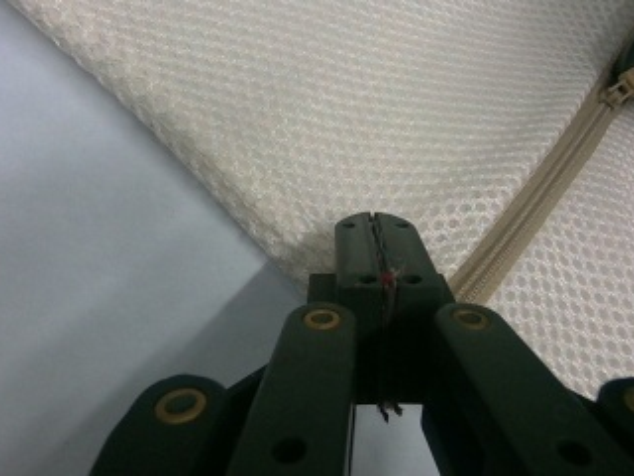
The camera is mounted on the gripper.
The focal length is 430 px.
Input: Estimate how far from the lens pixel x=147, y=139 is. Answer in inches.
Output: 4.1 inches
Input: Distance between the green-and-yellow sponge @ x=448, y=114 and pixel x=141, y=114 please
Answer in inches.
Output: I can't find the green-and-yellow sponge in this picture.
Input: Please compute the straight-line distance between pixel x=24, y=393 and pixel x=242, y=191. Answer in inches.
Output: 2.4 inches
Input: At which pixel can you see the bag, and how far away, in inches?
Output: x=327, y=110, 4.6 inches
